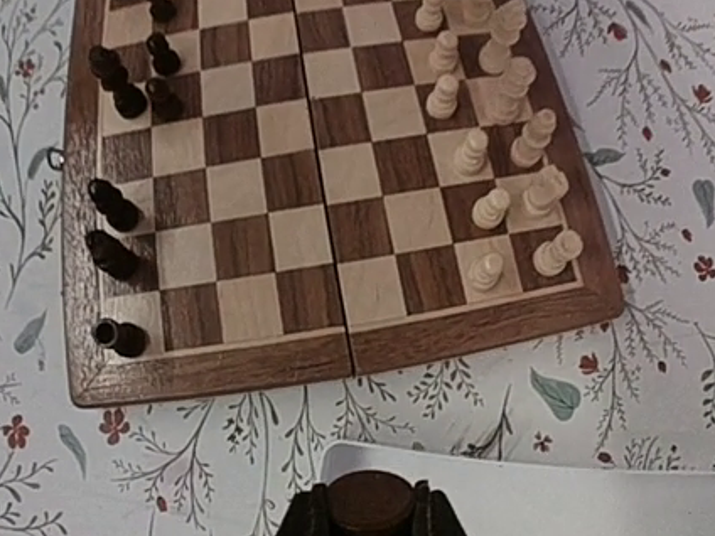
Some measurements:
Query: Estimate the distance between the camera and the spot at pixel 503,437. In inches, please. Just the number.
Result: 11.1
Query: Compute the norm of the vector from the spot at pixel 629,396 to the spot at pixel 474,284. In inches, please. Just the number.
Result: 4.5
Query: What's the distance to the spot at pixel 415,273 from the camera position? In inches, please. Just the number.
Result: 10.9
Query: What is the depth value of the spot at pixel 78,39? In inches, please. Just the number.
Result: 12.2
Query: In the actual world, the spot at pixel 354,348 is how far from the spot at pixel 83,496? In inches, please. Just the number.
Result: 6.7
Query: how far between the spot at pixel 415,273 and the spot at pixel 78,39
In inches, please. Just the number.
Result: 9.9
